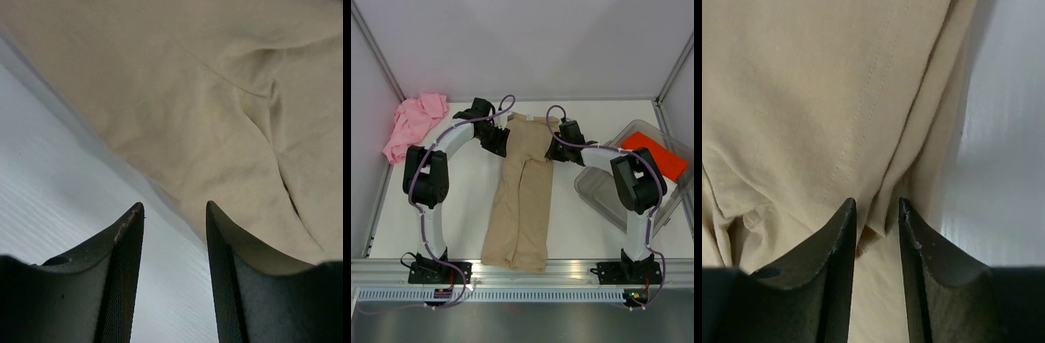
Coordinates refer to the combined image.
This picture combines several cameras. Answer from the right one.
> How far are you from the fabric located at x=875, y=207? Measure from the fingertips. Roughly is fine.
About 4 millimeters
